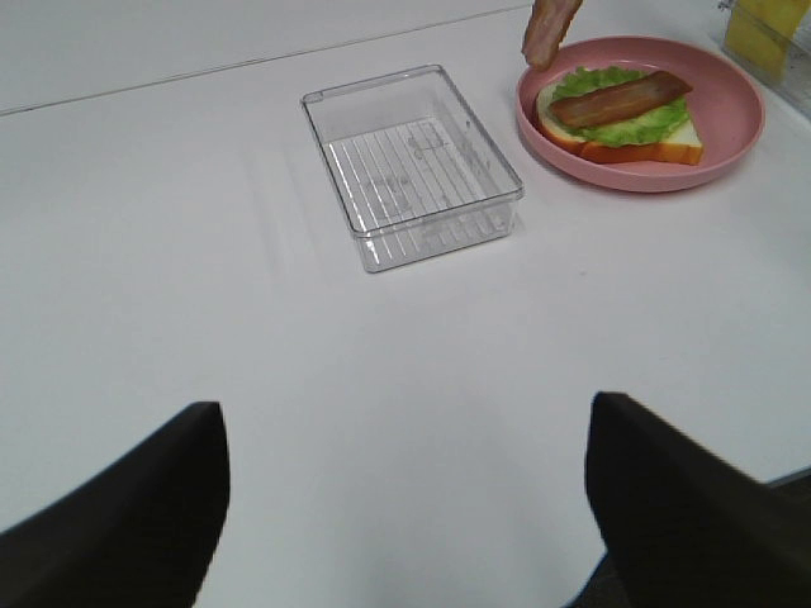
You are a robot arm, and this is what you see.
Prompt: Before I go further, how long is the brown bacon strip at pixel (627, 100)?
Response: 12.3 centimeters

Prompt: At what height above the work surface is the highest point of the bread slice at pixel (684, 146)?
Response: 2.5 centimeters

